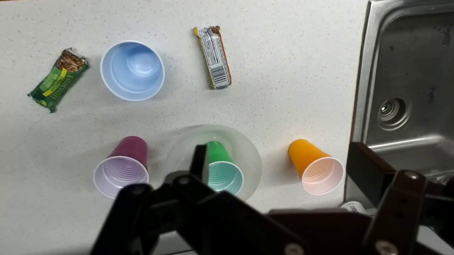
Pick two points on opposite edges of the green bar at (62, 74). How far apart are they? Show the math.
True size ≈ 11.6 cm
Opposite edges: (40, 104), (77, 55)
Apparent size = sqrt((77 - 40)^2 + (104 - 55)^2) = 61 px
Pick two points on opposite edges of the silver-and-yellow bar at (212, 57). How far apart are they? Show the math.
True size ≈ 11.9 cm
Opposite edges: (206, 27), (220, 89)
Apparent size = sqrt((220 - 206)^2 + (89 - 27)^2) = 64 px
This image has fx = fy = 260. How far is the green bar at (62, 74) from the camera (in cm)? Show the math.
Depth = focal length * true size / apparent size = 260 * 11.6 / 61 = 49.4 cm
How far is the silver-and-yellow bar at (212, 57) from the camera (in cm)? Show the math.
Depth = focal length * true size / apparent size = 260 * 11.9 / 64 = 48.3 cm
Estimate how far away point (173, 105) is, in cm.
54.0
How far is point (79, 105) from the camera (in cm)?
50.9
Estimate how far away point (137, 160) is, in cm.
44.6
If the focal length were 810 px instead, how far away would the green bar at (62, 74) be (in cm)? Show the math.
Depth = focal length * true size / apparent size = 810 * 11.6 / 61 = 154.0 cm
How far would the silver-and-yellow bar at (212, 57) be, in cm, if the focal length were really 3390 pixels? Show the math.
Depth = focal length * true size / apparent size = 3390 * 11.9 / 64 = 630.3 cm
